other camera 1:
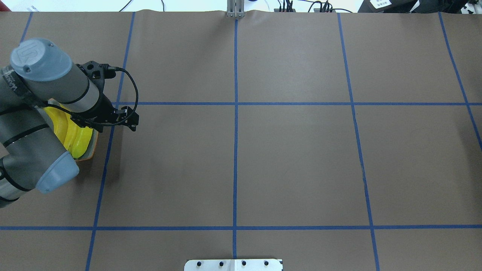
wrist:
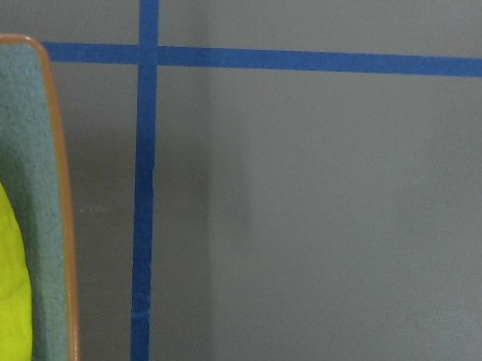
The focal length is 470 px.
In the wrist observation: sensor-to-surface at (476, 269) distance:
25.4cm.
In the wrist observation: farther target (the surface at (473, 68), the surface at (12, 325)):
The surface at (473, 68).
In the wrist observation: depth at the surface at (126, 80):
25.4cm.
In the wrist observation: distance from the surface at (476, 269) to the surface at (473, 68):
10.9cm.
